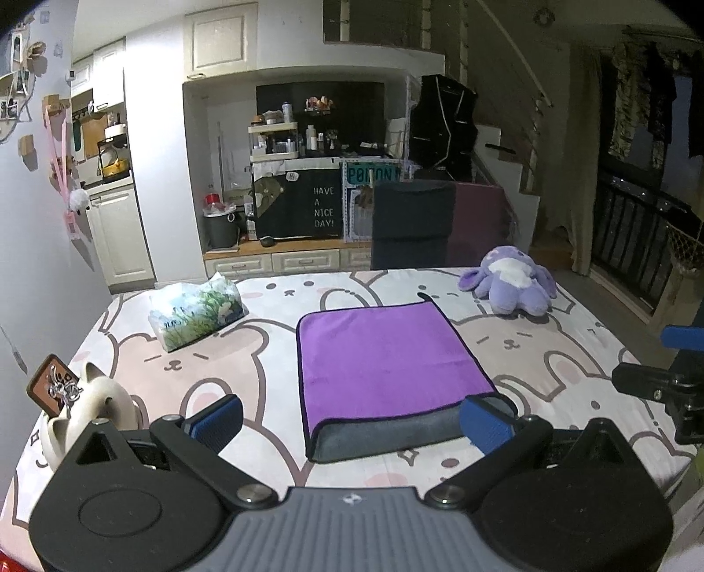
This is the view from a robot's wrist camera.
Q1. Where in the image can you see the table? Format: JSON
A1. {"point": [272, 352]}

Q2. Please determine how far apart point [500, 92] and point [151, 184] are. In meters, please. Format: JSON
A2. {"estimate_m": 2.538}

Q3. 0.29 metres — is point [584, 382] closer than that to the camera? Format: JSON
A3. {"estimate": false}

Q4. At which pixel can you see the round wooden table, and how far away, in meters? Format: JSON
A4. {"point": null, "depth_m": null}

